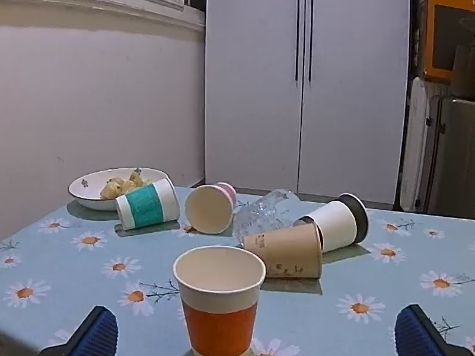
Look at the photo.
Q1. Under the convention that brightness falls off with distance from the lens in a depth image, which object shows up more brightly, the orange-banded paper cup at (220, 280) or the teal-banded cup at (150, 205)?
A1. the orange-banded paper cup

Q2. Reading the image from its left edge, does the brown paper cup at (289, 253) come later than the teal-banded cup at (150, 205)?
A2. yes

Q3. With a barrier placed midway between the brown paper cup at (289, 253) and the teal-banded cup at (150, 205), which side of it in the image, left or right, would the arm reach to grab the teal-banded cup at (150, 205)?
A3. left

